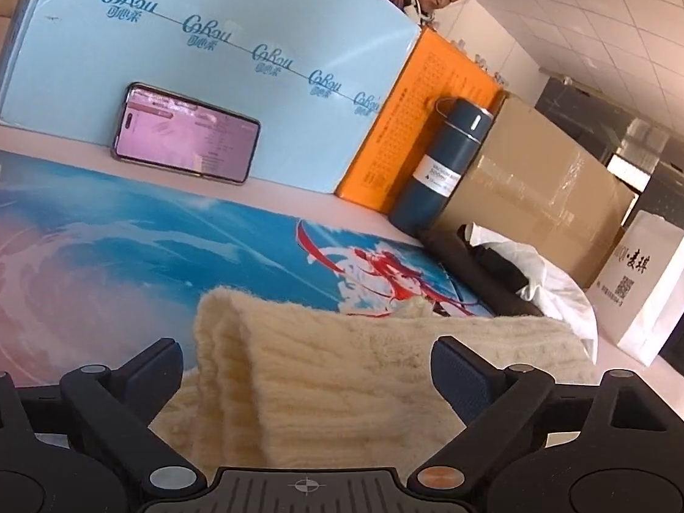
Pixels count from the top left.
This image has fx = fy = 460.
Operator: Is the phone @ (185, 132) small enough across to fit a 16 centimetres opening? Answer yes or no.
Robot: yes
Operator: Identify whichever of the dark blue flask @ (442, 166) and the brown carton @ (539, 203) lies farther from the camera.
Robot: the brown carton
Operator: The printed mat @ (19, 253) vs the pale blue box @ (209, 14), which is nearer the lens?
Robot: the printed mat
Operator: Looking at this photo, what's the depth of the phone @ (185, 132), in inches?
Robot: 17.5 inches
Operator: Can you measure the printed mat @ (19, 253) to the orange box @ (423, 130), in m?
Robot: 0.606 metres
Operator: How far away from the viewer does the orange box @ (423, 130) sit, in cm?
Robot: 68.8 centimetres
